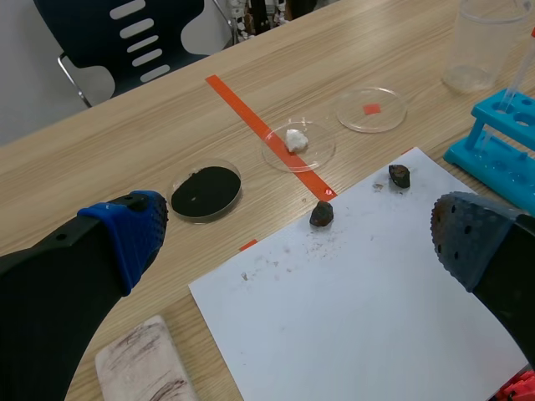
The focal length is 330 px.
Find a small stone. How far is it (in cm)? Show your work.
Position in the image: (399, 175)
Endpoints: (399, 164), (399, 187)
Size in the image = 187 - 164 = 23 px
Real size ~ 2.4 cm
Distance from the camera = focal length * real size / size in the image = 330 * 2.4 / 23 = 34.4 cm
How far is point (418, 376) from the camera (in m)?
0.249
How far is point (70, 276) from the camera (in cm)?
7.3
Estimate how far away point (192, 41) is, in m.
1.258
